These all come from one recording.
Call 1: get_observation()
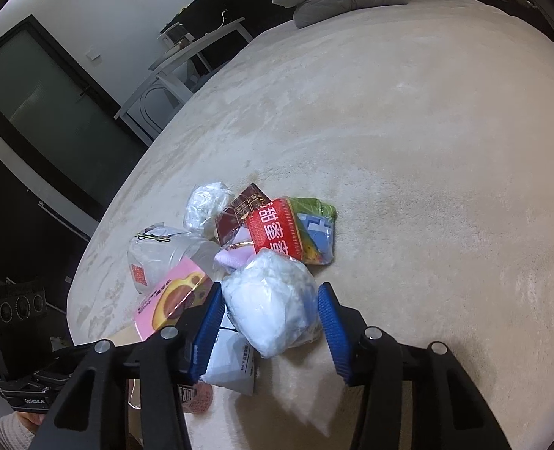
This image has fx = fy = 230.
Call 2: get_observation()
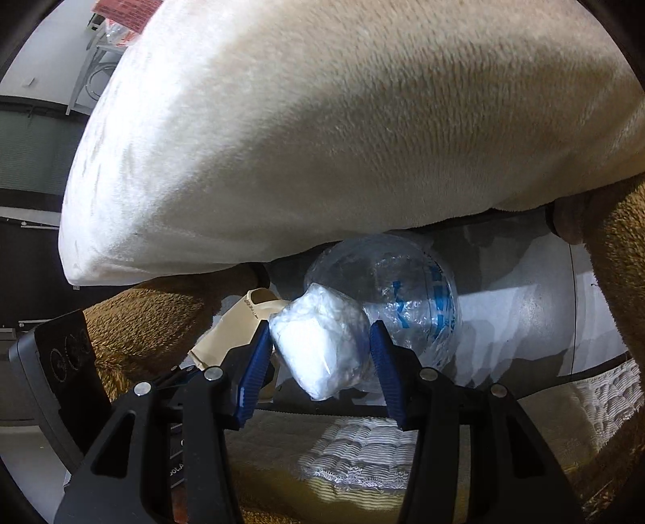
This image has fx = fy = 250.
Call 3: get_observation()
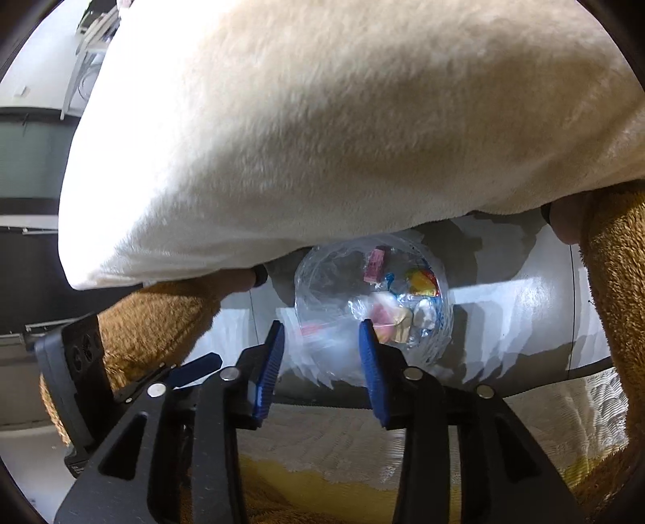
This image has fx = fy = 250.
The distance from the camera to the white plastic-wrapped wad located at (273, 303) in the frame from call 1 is 4.0 inches.
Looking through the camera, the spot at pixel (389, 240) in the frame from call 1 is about 5.6 inches away.
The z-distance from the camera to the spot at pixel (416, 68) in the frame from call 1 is 8.8 inches.
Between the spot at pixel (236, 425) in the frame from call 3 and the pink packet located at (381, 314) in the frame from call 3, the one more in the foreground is the spot at pixel (236, 425) in the frame from call 3.
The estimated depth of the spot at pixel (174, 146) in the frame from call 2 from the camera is 3.1 inches.
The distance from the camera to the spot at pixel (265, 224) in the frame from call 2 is 5.5 inches.
